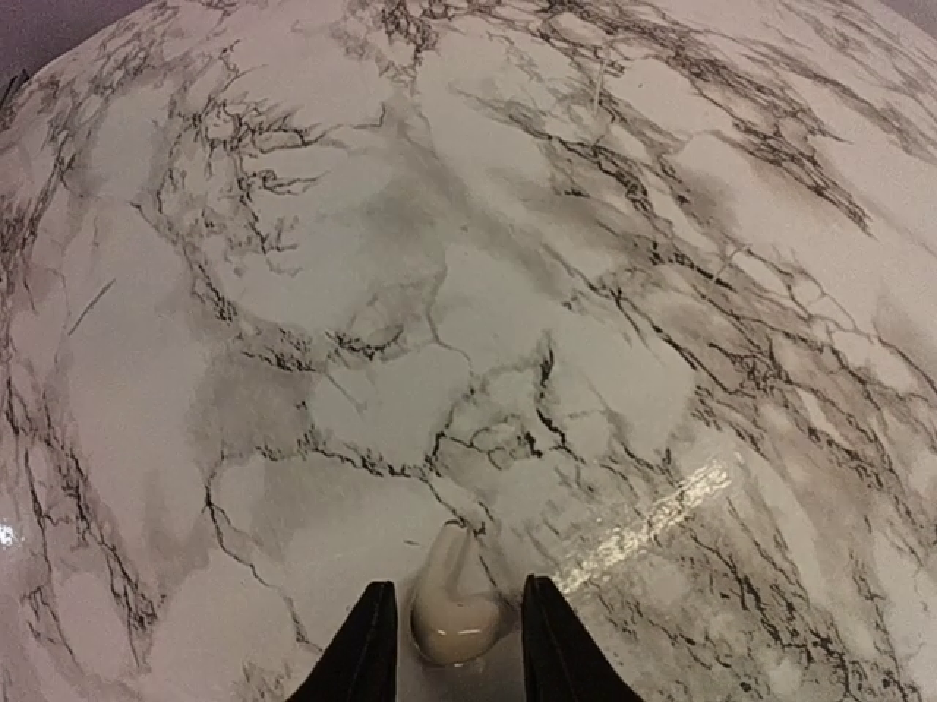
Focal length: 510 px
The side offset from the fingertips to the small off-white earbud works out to 0.1 centimetres to the left.
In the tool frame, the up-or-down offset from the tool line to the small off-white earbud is 0.7 centimetres down.
